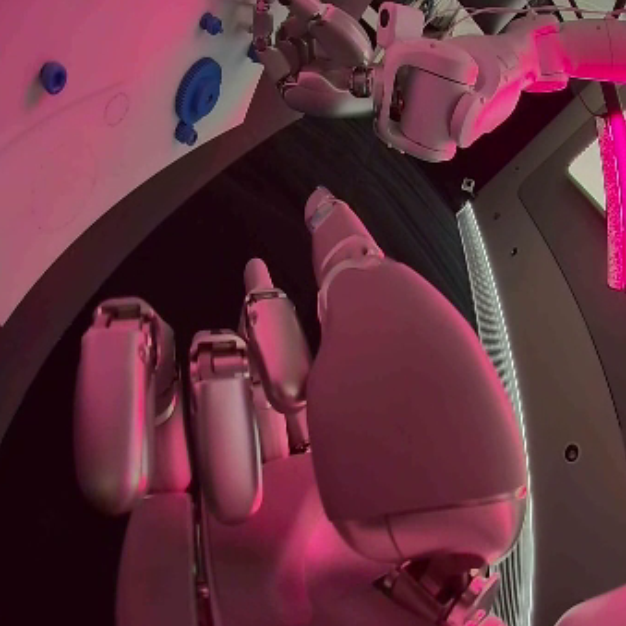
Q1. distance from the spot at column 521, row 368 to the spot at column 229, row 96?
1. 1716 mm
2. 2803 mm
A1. 1

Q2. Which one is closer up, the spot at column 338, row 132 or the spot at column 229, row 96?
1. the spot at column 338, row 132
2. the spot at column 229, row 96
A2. 2

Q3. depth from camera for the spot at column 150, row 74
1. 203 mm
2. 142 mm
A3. 2

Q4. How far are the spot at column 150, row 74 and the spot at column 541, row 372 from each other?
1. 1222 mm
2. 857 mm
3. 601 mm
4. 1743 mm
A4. 4

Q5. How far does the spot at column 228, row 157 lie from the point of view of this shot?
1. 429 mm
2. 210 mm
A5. 1

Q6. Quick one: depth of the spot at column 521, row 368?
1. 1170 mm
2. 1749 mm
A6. 1

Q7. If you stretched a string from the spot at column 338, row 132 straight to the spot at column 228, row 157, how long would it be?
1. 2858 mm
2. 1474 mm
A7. 2

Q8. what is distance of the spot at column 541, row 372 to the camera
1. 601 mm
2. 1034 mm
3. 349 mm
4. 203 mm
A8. 2

